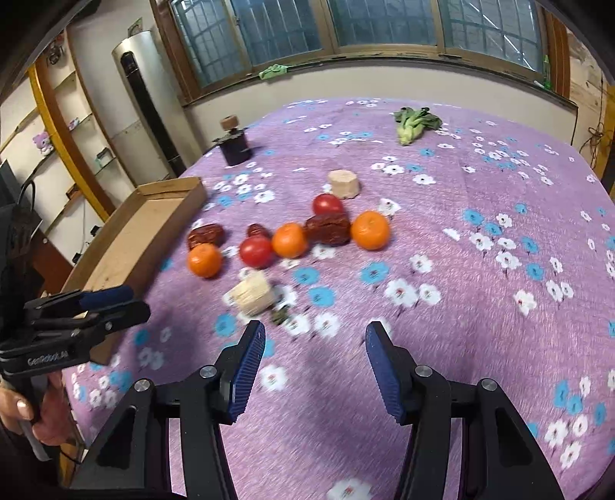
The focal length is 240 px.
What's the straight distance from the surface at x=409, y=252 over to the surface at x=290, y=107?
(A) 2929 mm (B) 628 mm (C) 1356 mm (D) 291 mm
B
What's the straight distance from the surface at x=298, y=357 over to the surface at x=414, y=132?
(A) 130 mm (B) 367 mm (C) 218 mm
B
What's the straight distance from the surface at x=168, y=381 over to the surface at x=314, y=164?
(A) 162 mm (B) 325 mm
B
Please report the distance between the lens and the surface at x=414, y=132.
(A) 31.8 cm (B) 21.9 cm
A
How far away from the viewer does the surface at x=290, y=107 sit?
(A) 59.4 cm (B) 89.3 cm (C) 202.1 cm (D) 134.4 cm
A
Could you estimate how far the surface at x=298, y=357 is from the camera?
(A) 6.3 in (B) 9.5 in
A
